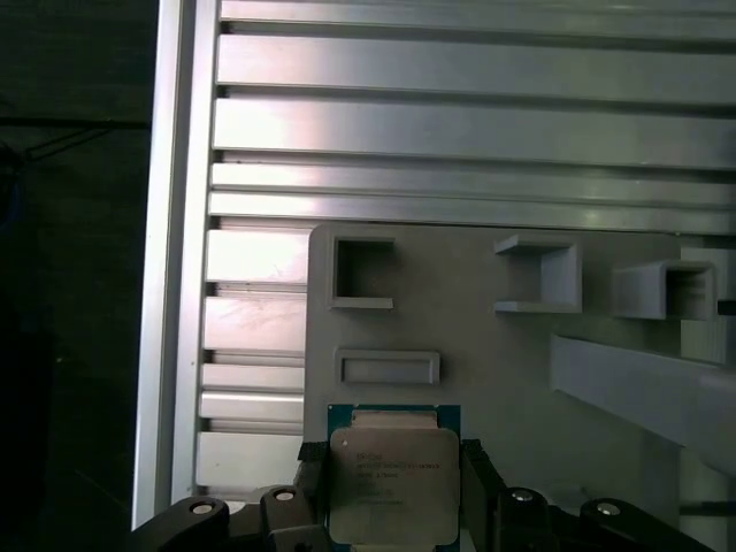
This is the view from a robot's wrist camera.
Give me the depth of pixel (x=55, y=254).
113 cm
Estimate the distance from the camera to the grey fixture plate at pixel (x=506, y=368).
26 cm
Say which is nearer to the lens: the cpu at pixel (x=393, y=483) or pixel (x=311, y=408).
The cpu at pixel (x=393, y=483)
If I drew a straight line from pixel (x=461, y=368) to the cpu at pixel (x=393, y=483), how long would it be?
12 cm
Please report the distance between the lens and pixel (x=314, y=183).
27 cm
Along the viewing direction, how far away is pixel (x=189, y=189)?
27 cm
